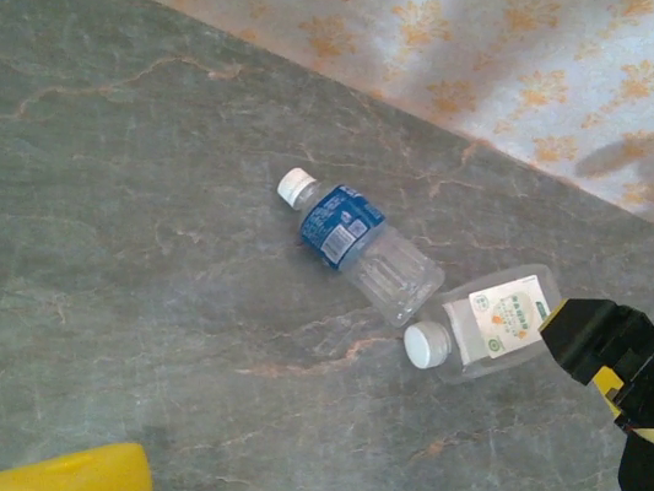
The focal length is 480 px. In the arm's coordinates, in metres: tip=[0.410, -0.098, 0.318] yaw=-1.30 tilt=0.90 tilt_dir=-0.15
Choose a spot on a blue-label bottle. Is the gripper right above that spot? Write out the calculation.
Blue-label bottle: at (355, 239)
Where the gripper would land: (197, 454)
Error right in the picture ≈ 0.096 m
Error up in the picture ≈ 0.161 m
Picture right, in the arm's axes = (cos(yaw), sin(yaw)) = (cos(-1.30), sin(-1.30)) = (0.267, -0.964)
Picture up, in the arm's axes = (-sin(yaw), cos(yaw)) = (0.964, 0.267)
Move = error right · picture right + error up · picture up = 0.096 · (0.267, -0.964) + 0.161 · (0.964, 0.267) = (0.181, -0.050) m
Goal = tip + move = (0.410, -0.098) + (0.181, -0.050) = (0.591, -0.148) m
Length of the move = √(0.181² + (-0.050)²) = 0.188 m
Lined up (within 0.02 m)? 0.188 ≥ 0.02, so no
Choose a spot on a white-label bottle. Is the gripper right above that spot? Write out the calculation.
White-label bottle: at (496, 329)
Where the gripper would land: (197, 454)
Error right in the picture ≈ 0.235 m
Error up in the picture ≈ 0.103 m
Picture right, in the arm's axes = (cos(yaw), sin(yaw)) = (cos(-1.30), sin(-1.30)) = (0.267, -0.964)
Picture up, in the arm's axes = (-sin(yaw), cos(yaw)) = (0.964, 0.267)
Move = error right · picture right + error up · picture up = 0.235 · (0.267, -0.964) + 0.103 · (0.964, 0.267) = (0.162, -0.199) m
Goal = tip + move = (0.410, -0.098) + (0.162, -0.199) = (0.572, -0.297) m
Length of the move = √(0.162² + (-0.199)²) = 0.257 m
Lined up (within 0.02 m)? 0.257 ≥ 0.02, so no
